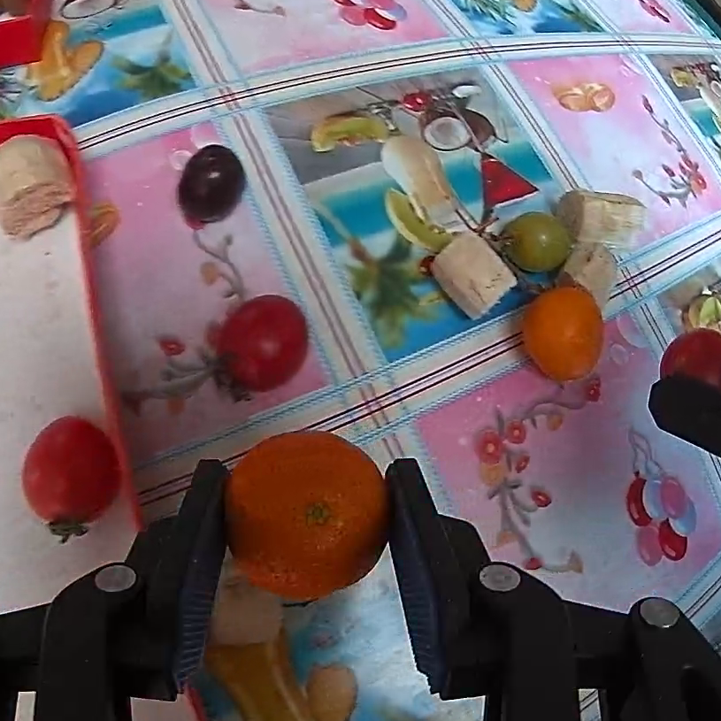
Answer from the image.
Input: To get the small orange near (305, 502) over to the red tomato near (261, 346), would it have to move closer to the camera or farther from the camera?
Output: Farther
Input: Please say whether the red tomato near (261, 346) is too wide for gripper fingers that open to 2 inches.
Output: Nope
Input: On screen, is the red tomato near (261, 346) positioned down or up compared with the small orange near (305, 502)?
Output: Up
